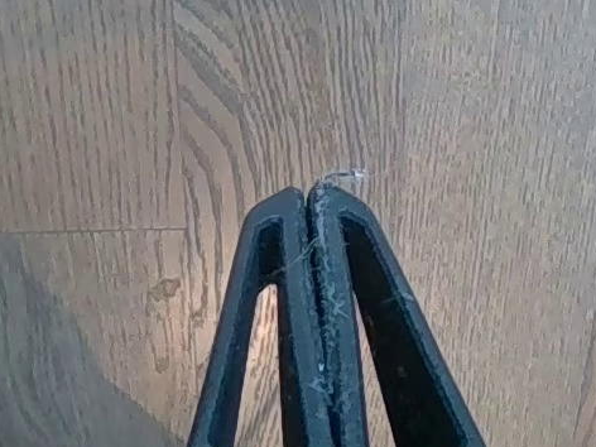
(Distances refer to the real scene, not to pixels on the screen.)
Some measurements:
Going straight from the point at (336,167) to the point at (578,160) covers 0.135 m.
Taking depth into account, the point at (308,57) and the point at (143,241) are 0.145 m apart.
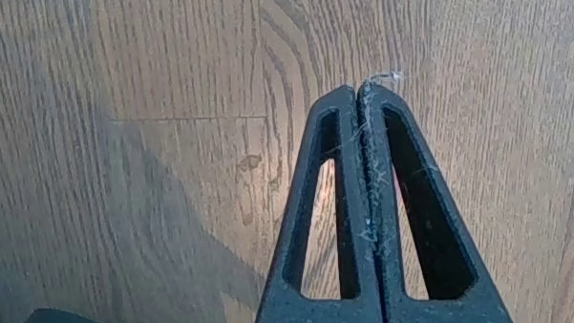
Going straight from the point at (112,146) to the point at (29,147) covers 0.069 m.
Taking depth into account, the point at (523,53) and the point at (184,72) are 0.253 m apart.
